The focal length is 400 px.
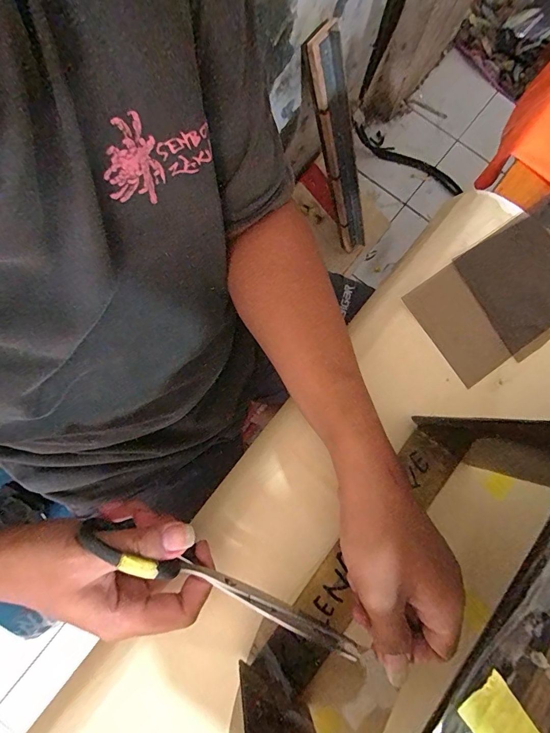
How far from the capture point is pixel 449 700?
0.14 meters

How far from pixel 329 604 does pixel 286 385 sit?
0.572 ft

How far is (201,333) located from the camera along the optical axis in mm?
376

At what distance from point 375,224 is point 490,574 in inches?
45.76

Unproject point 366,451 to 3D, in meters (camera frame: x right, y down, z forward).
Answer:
(0.061, 0.056, 0.263)

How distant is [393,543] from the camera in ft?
0.79

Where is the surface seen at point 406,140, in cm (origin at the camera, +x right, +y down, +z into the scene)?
(45.8, -79.1, 139.0)

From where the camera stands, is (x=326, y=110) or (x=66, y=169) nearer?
(x=66, y=169)

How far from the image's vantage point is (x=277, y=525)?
0.32 m

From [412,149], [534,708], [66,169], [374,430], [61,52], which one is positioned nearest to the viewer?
[534,708]

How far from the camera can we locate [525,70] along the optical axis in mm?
1414

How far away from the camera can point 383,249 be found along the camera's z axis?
1275 mm

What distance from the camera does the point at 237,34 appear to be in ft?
0.77

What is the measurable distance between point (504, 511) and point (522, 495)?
1.9 centimetres

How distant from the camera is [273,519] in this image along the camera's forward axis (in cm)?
32.4

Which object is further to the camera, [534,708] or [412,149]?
[412,149]

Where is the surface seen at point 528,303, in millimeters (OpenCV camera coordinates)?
(230, -57, 360)

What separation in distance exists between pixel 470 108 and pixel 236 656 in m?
1.76

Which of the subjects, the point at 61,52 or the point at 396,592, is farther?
the point at 396,592

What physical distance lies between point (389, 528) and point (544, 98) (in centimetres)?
52.5

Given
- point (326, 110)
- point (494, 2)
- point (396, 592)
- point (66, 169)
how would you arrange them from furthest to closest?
point (494, 2) → point (326, 110) → point (396, 592) → point (66, 169)

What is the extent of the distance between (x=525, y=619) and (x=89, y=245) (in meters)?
0.28

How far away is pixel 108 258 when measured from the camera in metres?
0.26
